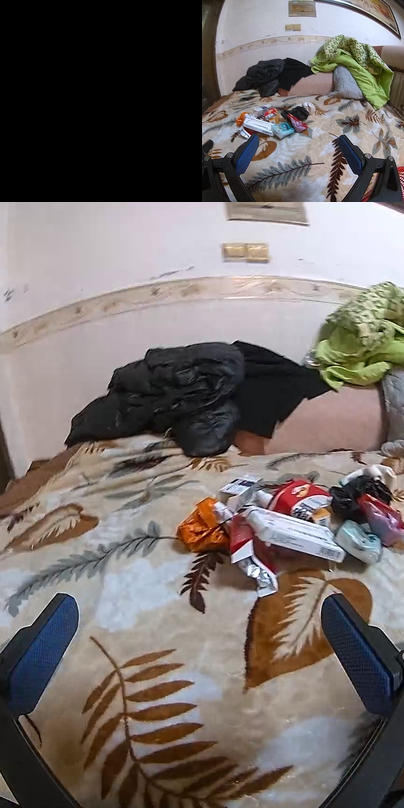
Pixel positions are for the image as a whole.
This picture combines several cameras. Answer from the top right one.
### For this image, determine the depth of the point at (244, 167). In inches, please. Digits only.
2.3

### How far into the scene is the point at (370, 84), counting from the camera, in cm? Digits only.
60.3

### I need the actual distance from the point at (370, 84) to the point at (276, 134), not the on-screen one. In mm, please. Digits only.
727

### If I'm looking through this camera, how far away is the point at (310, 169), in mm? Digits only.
191

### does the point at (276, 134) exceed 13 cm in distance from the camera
Yes.

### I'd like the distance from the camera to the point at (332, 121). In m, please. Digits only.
0.398

